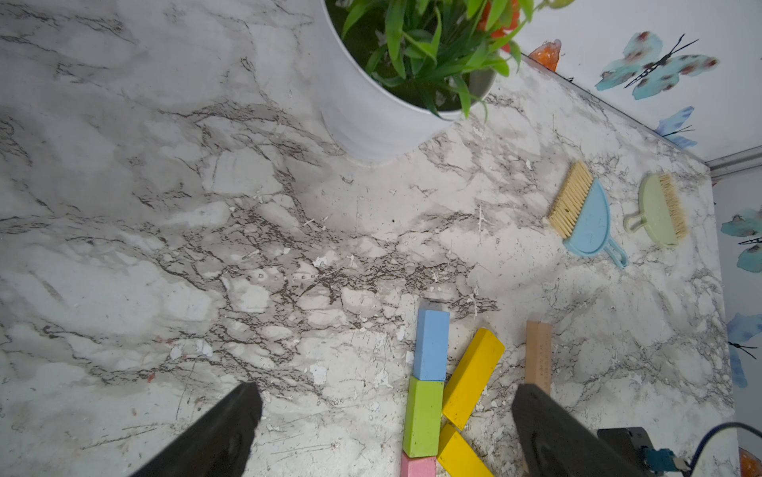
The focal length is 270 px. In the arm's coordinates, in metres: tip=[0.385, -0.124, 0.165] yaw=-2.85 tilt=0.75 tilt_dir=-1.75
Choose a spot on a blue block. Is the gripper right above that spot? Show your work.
Blue block: at (430, 365)
Spot straight below the gripper: (316, 336)
Error right in the image ≈ 0.103 m
Error up in the image ≈ -0.028 m
Image right, in the arm's axes = (cos(yaw), sin(yaw)) = (cos(-2.85), sin(-2.85)) = (-0.958, -0.287)
Image up, in the arm's axes = (-sin(yaw), cos(yaw)) = (0.287, -0.958)
Move = error right × image right + error up × image up = 0.103 × (-0.958, -0.287) + (-0.028) × (0.287, -0.958) = (-0.107, -0.003) m
Goal = tip + move = (0.385, -0.124) + (-0.107, -0.003) = (0.278, -0.127) m
Length of the move = √((-0.107)² + (-0.003)²) = 0.107 m
Lined up (within 0.02 m)? 0.107 ≥ 0.02, so no
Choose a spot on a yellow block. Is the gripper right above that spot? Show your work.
Yellow block: at (469, 380)
Spot straight below the gripper: (316, 336)
Error right in the image ≈ 0.148 m
Error up in the image ≈ -0.045 m
Image right, in the arm's axes = (cos(yaw), sin(yaw)) = (cos(-2.85), sin(-2.85)) = (-0.958, -0.287)
Image up, in the arm's axes = (-sin(yaw), cos(yaw)) = (0.287, -0.958)
Move = error right × image right + error up × image up = 0.148 × (-0.958, -0.287) + (-0.045) × (0.287, -0.958) = (-0.155, 0.001) m
Goal = tip + move = (0.385, -0.124) + (-0.155, 0.001) = (0.230, -0.123) m
Length of the move = √((-0.155)² + 0.001²) = 0.155 m
Lined up (within 0.02 m)? 0.155 ≥ 0.02, so no
